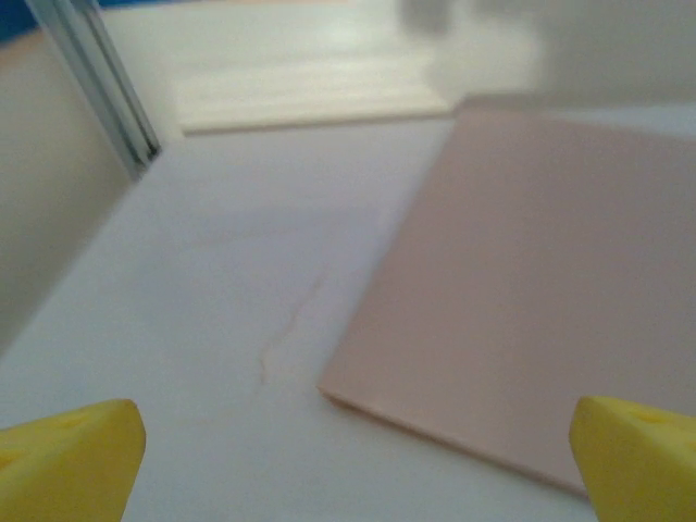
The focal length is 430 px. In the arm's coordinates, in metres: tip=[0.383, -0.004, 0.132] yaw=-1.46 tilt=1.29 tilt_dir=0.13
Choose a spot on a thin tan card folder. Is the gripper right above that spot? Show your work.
Thin tan card folder: pixel (533, 287)
Going straight down, the gripper lands: below the picture
Error right in the picture ≈ 0.101 m
Error up in the picture ≈ 0.140 m
Picture right, in the arm's axes = (cos(yaw), sin(yaw)) = (cos(-1.46), sin(-1.46)) = (0.111, -0.994)
Picture up, in the arm's axes = (-sin(yaw), cos(yaw)) = (0.994, 0.111)
Move = error right × picture right + error up × picture up = 0.101 × (0.111, -0.994) + 0.140 × (0.994, 0.111) = (0.150, -0.085) m
New position = tip + move = (0.383, -0.004) + (0.150, -0.085) = (0.533, -0.089) m
Distance to move = √(0.150² + (-0.085)²) = 0.172 m
Lined up (within 0.02 m)? 0.172 ≥ 0.02, so no
